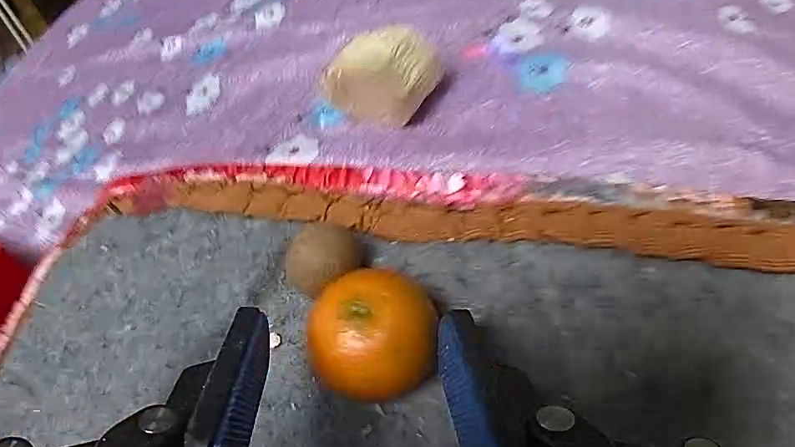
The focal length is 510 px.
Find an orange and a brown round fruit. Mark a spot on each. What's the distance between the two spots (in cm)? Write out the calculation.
Orange: pixel (373, 322), depth ≈ 11.7 cm
Brown round fruit: pixel (322, 254), depth ≈ 14.3 cm
Gap in the image plane ≈ 1.8 cm
Depth gap = 14.3 − 11.7 = 2.6 cm
Total distance = √(gap in the image plane² + depth gap²) = √(1.8² + 2.6²) = 3.2 cm
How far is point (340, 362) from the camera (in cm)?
11.7
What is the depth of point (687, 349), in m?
0.108
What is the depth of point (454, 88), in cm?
20.4
